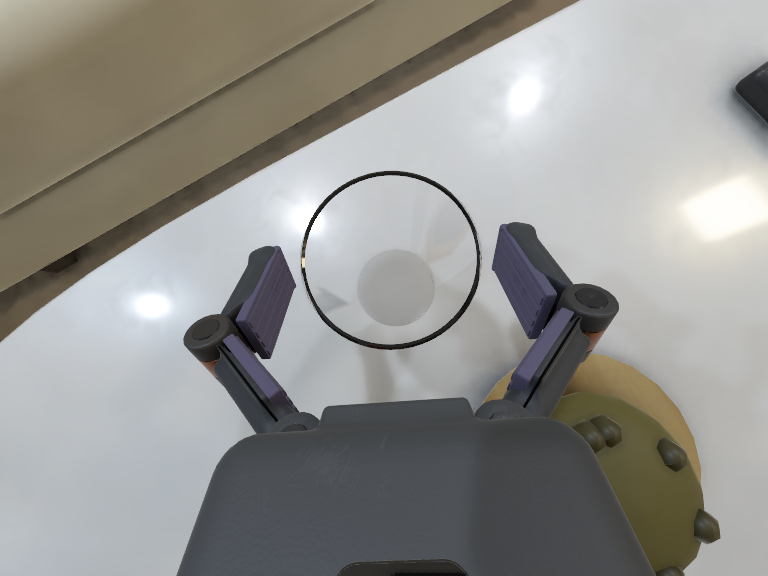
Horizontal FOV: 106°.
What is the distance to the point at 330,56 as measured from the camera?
0.527 m

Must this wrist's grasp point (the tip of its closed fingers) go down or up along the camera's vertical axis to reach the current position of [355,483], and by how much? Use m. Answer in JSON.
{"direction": "down", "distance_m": 0.047}

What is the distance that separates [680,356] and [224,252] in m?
0.349

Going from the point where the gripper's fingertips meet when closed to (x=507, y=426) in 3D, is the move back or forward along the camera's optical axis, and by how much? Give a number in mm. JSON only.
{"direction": "back", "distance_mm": 82}

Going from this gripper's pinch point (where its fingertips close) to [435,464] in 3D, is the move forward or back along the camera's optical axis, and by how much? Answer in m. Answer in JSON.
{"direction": "back", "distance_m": 0.087}

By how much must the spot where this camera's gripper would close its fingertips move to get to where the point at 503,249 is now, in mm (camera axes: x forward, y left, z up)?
(-12, -48, 1)

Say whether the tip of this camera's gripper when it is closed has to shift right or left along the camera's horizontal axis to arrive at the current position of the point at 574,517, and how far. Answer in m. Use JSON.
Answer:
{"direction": "right", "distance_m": 0.025}

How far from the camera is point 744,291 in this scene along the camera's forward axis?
0.680 feet

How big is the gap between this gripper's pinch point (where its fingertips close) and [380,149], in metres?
0.142

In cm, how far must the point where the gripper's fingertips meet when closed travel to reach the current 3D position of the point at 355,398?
12.9

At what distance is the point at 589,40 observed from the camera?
236 mm

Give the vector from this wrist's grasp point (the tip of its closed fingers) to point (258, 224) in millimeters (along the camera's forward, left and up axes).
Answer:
(101, 105, 37)

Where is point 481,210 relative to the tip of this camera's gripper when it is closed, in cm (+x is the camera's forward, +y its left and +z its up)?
(9.1, -7.3, 4.5)

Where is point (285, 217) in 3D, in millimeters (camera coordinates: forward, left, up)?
(236, 80, 57)

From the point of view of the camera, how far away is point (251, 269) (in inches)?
4.63

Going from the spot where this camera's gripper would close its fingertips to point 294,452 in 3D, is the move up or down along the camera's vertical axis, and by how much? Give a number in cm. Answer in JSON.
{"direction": "down", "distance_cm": 4.5}

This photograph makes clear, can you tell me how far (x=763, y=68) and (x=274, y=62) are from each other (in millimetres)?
579

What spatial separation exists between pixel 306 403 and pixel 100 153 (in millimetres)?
539

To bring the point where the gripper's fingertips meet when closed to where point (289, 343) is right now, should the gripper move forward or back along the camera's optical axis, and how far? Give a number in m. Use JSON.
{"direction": "forward", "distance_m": 0.089}

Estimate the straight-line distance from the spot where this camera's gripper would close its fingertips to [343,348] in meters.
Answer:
0.110
